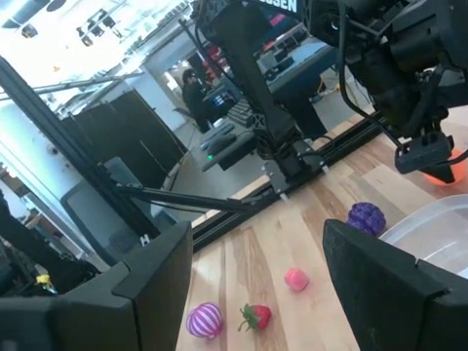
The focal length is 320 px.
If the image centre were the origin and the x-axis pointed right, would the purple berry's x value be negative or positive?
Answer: positive
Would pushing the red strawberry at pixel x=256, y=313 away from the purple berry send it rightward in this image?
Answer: no
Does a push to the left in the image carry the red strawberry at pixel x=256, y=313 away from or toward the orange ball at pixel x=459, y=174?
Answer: away from
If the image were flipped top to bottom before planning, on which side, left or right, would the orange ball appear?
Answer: right
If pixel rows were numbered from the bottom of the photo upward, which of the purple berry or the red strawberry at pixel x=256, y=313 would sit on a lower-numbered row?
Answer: the red strawberry
